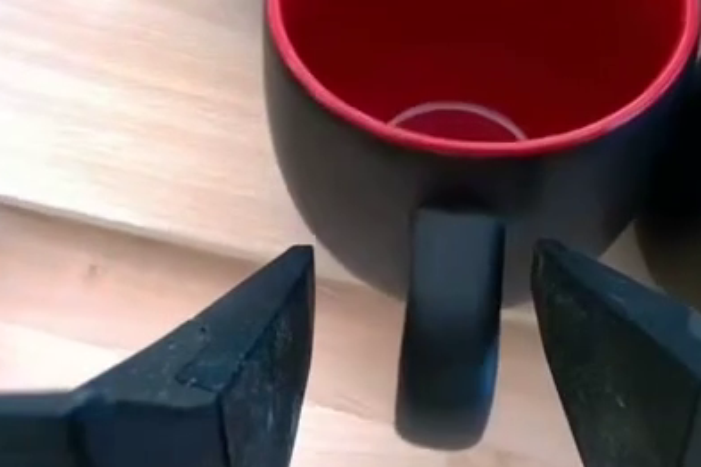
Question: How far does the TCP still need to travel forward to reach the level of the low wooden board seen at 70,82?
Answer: 15.2 cm

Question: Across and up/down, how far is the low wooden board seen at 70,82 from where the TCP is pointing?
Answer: left by 14.3 cm and up by 0.4 cm

